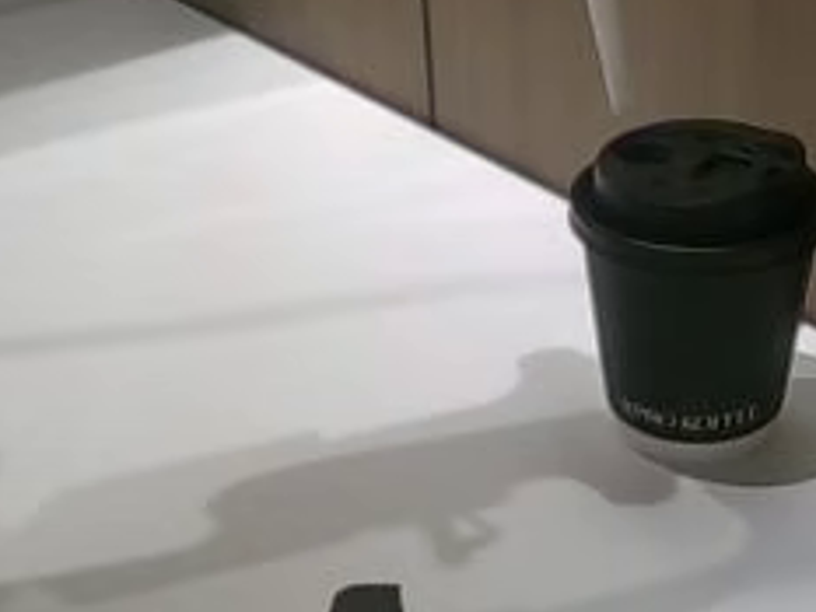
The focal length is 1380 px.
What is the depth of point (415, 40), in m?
0.756
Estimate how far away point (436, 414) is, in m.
0.532
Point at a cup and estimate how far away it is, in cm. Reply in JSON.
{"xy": [698, 288], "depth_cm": 44.8}
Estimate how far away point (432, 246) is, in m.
0.647
